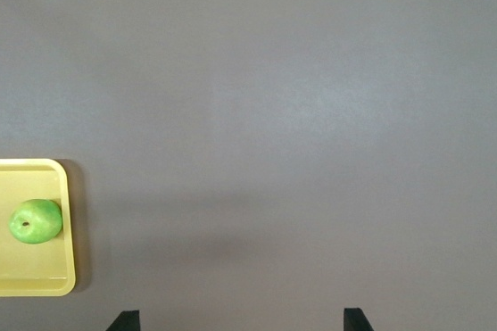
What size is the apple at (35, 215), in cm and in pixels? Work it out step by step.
True size ≈ 7.9 cm
Endpoints: (35, 199), (35, 244)
Size in the image = 244 − 199 = 45 px
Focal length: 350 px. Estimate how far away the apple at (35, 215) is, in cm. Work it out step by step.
Depth = focal length × true size / size in the image = 350 × 7.9 / 45 = 61.4 cm
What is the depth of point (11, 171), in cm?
65.3
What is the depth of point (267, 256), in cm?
66.9
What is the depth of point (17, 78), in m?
0.636
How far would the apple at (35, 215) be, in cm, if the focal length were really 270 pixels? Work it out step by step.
Depth = focal length × true size / size in the image = 270 × 7.9 / 45 = 47.4 cm
